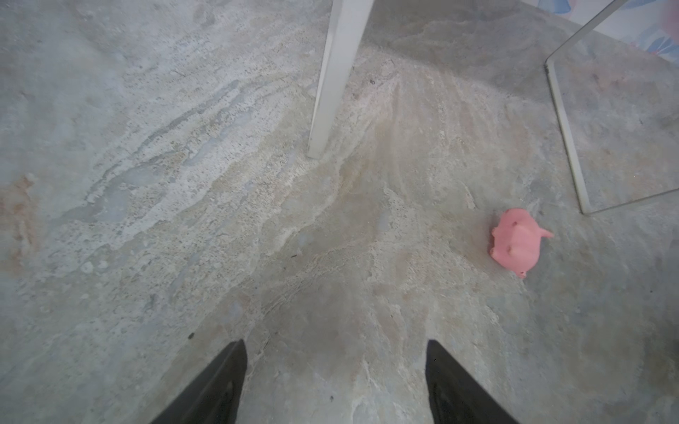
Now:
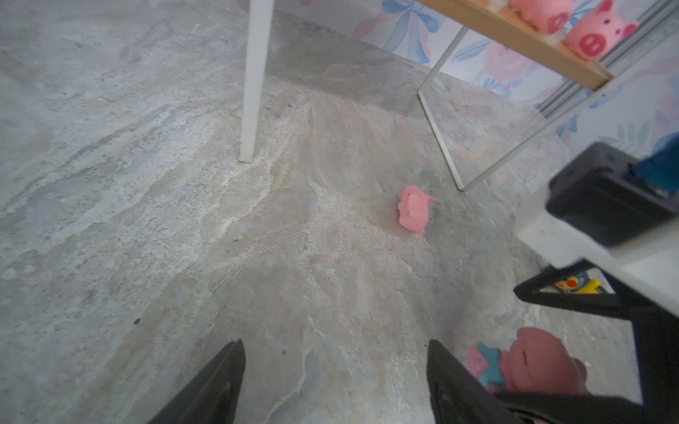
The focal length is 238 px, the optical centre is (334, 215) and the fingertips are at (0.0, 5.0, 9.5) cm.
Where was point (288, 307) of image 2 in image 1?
[341, 345]
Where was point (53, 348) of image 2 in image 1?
[120, 351]
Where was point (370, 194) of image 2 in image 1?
[458, 210]
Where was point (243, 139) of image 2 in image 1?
[314, 126]
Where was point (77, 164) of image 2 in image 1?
[148, 151]
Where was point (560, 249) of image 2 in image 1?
out of view
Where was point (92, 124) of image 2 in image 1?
[163, 104]
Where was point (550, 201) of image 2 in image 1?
out of view
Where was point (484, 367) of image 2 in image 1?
out of view
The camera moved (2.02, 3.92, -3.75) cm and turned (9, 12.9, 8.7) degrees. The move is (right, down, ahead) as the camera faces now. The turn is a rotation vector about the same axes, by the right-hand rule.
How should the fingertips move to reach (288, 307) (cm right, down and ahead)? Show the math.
Same point in image 1: (341, 345)
Lens distortion: small
Without the rotation = (341, 345) rotated by (-9, -12.9, -8.7) degrees = (310, 402)
Disparity in y = 402 - 307 = 95 px
Pixels from centre = 402 - 215 = 187 px
Depth = (focal length * move down - pixels from centre * move ahead) / disparity = (238 * 3.92 - 187 * (-3.75)) / 95 = (932.96 - (-701.25)) / 95 = 1634.21 / 95 = 17.2 cm
Right of the camera ~ -3.4 cm
Down from the camera ~ 6.3 cm
Offset = (right, down, depth) - fingertips = (-3.4, 6.3, 17.2) - (0.0, 5.0, 9.5) = (-3.4, 1.3, 7.7) cm
Would the fingertips close on that exact spot? no
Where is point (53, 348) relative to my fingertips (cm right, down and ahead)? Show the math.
Same point in image 1: (120, 351)
Lens distortion: small
Without the rotation = (120, 351) rotated by (-9, -12.9, -8.7) degrees = (-12, 514)
Disparity in y = 514 - 348 = 166 px
Pixels from centre = 514 - 215 = 299 px
Depth = (focal length * move down - pixels from centre * move ahead) / disparity = (238 * 3.92 - 299 * (-3.75)) / 166 = (932.96 - (-1121.25)) / 166 = 2054.21 / 166 = 12.4 cm
Right of the camera ~ -14.7 cm
Down from the camera ~ 6.6 cm
Offset = (right, down, depth) - fingertips = (-14.7, 6.6, 12.4) - (0.0, 5.0, 9.5) = (-14.7, 1.6, 2.9) cm
Would the fingertips close on that exact spot? no
